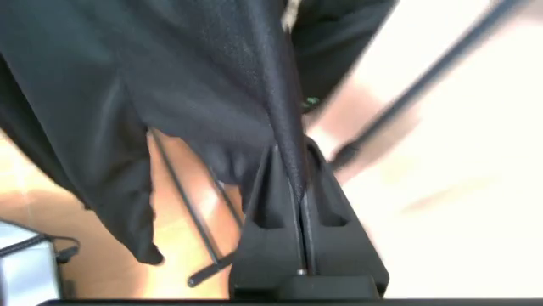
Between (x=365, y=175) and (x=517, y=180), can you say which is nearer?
(x=517, y=180)

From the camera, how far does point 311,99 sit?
2.328 ft

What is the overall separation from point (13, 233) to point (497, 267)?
1095 millimetres

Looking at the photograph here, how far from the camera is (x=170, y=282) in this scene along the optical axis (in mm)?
988

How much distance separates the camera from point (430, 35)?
502mm

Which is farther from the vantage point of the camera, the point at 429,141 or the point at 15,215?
the point at 15,215

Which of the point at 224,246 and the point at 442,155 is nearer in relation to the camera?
the point at 442,155

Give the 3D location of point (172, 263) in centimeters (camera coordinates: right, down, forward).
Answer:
(-36.0, 41.8, 102.3)

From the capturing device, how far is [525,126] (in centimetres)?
44.9

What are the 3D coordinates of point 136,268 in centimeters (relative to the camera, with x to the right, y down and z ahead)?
(-47.4, 41.3, 97.2)

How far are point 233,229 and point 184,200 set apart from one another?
0.798ft

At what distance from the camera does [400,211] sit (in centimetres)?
69.6

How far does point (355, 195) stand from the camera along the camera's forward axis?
2.435ft

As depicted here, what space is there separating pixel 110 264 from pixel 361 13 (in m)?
1.08

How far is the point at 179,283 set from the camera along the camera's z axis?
1.00 meters

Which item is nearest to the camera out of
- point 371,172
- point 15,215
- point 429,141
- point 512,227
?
point 512,227

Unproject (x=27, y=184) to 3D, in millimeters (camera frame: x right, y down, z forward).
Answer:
(-876, 114, 983)

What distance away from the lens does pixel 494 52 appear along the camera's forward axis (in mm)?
413

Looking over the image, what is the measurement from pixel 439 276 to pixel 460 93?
16.22 inches

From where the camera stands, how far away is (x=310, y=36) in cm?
55.6

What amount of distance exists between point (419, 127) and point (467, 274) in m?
0.32

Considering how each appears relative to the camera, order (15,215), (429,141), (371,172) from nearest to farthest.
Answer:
(429,141), (371,172), (15,215)

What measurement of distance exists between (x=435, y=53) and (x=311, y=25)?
0.804 feet
